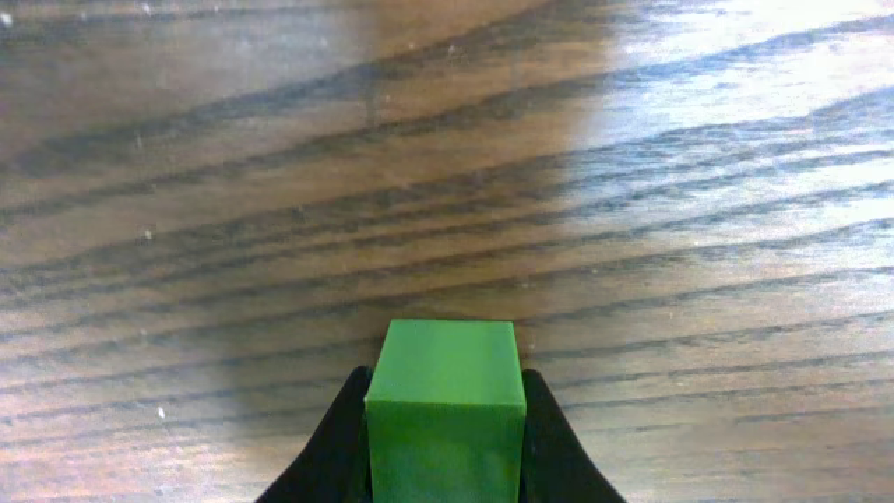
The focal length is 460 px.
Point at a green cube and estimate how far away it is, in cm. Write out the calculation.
Location: (444, 397)
Endpoints: (366, 411), (524, 411)
Size in pixels = 524 − 366 = 158 px
Physical size ≈ 2.6 cm
Depth = focal length × physical size ÷ size in pixels = 460 × 2.6 ÷ 158 = 7.6 cm
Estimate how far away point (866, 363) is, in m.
0.097
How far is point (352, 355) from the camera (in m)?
0.100
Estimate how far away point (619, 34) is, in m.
0.076
